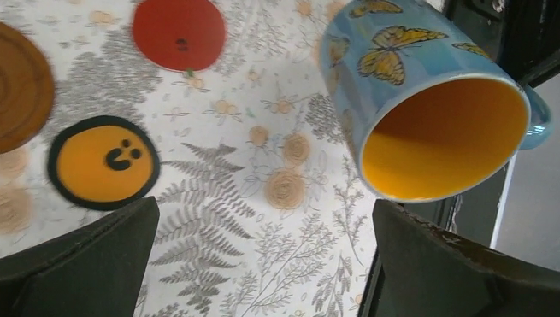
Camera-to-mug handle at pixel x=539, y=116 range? I'd estimate 21.7 cm.
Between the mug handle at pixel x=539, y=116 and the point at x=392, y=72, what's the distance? roughly 10.9 cm
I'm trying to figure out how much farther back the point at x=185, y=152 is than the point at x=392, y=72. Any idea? My estimate is 15.9 cm.
